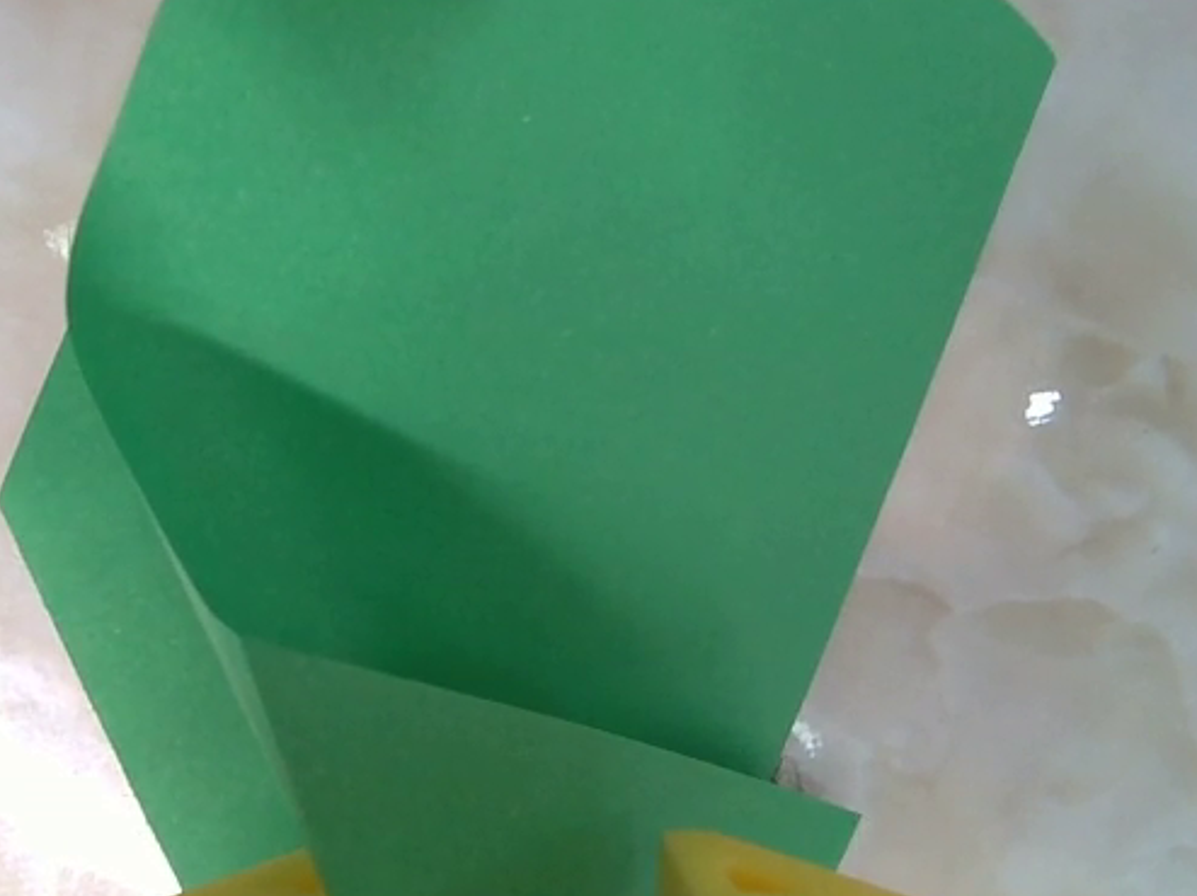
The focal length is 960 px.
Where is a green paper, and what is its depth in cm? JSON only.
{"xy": [514, 294], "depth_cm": 10.7}
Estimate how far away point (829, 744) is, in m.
0.124
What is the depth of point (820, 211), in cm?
11.2
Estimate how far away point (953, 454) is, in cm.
12.3
